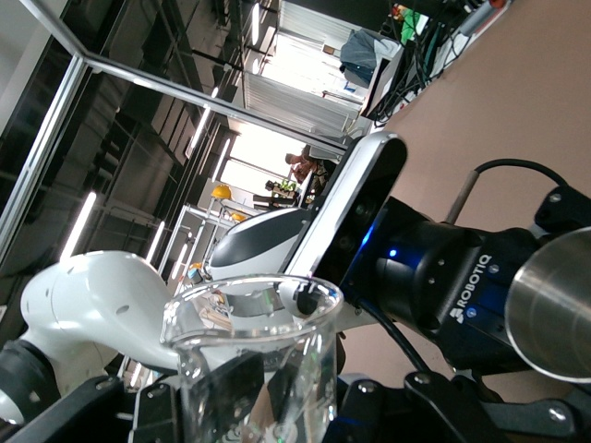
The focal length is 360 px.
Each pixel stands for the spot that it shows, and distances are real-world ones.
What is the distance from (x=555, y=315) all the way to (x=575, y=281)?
1.3 centimetres

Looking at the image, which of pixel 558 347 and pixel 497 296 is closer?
pixel 558 347

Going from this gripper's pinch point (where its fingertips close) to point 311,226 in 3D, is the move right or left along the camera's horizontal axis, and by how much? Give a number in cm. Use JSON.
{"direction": "right", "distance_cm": 2.0}

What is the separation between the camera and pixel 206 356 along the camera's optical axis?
0.096 m

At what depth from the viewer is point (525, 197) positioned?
0.401 metres

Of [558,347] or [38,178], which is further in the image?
[38,178]

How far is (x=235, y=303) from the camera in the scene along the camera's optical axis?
137mm

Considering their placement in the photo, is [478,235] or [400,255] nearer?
[478,235]

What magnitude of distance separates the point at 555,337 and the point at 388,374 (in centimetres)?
50.4

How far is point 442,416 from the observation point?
0.293 feet

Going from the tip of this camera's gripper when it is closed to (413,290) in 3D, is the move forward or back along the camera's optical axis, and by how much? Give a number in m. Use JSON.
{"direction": "forward", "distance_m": 0.051}

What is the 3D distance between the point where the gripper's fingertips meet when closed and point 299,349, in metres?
0.067

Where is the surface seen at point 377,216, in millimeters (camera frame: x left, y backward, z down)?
(-52, -235, -4)

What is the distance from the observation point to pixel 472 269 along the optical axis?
0.673ft

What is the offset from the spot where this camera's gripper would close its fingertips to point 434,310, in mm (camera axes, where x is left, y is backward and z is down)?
(-92, -47, -8)

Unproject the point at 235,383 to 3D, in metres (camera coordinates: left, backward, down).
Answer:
(0.017, -0.097, 0.044)

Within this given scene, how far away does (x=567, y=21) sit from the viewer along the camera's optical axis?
0.438m

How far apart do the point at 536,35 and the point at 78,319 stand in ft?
2.323

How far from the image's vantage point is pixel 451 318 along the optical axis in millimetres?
203

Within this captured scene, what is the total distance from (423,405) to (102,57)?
5.581 feet

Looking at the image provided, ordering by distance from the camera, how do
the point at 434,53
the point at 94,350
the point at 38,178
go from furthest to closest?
1. the point at 38,178
2. the point at 434,53
3. the point at 94,350

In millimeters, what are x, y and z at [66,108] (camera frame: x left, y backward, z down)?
(847, -1300, -422)

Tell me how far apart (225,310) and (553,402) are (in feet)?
0.431

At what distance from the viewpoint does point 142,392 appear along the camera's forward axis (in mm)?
111

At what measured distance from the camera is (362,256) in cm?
24.2

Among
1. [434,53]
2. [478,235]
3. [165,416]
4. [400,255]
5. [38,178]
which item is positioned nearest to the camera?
[165,416]

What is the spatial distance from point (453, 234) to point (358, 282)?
68 millimetres
